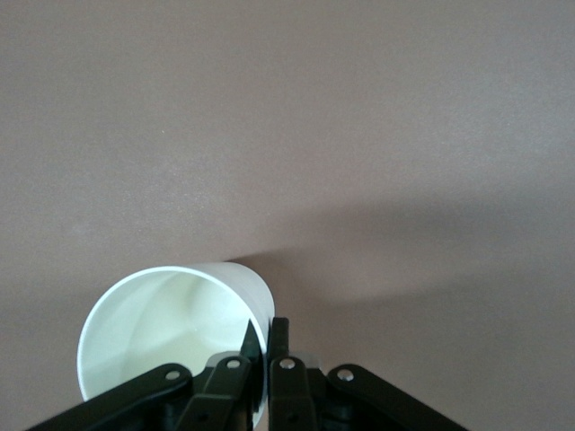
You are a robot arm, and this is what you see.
<question>Which is more close to camera, the surface at column 124, row 204 or the surface at column 284, row 406? Use a full sentence.</question>
<answer>Of the surface at column 124, row 204 and the surface at column 284, row 406, the lower depth value goes to the surface at column 284, row 406.</answer>
<question>Give the range difference of the surface at column 22, row 397 relative to the surface at column 140, row 354. A rough figure will do. Use a full sentence.</question>
<answer>The range offset of the surface at column 22, row 397 beyond the surface at column 140, row 354 is 5 cm.</answer>
<question>Distance of the white cup seen at column 170, row 331 from the lens? A rough figure will do. Use a full sentence.</question>
<answer>The depth of the white cup seen at column 170, row 331 is 19 cm.</answer>
<question>What is the depth value of the surface at column 223, row 215? A rough figure will do. Use a full sentence.</question>
<answer>The surface at column 223, row 215 has a depth from the camera of 21 cm.</answer>
<question>In three-dimensional space, how far apart are the white cup seen at column 170, row 331 and the surface at column 124, row 204? A rough figure will do. Use a full sentence.</question>
<answer>Taking depth into account, the white cup seen at column 170, row 331 and the surface at column 124, row 204 are 8 cm apart.</answer>
<question>What distance is the surface at column 414, row 301 from the camera at? A rough figure will do. Use a full sentence.</question>
<answer>The range from the camera to the surface at column 414, row 301 is 21 cm.</answer>
<question>Checking: how far is the surface at column 554, row 33 from my camera right now? A rough figure will do. Use a full sentence.</question>
<answer>From where the picture was taken, the surface at column 554, row 33 is about 21 cm away.</answer>
<question>So how far is the surface at column 284, row 406 from the surface at column 22, row 397? A rough figure will do. Use a full sentence.</question>
<answer>A string stretched from the surface at column 284, row 406 to the surface at column 22, row 397 would measure 22 cm.</answer>
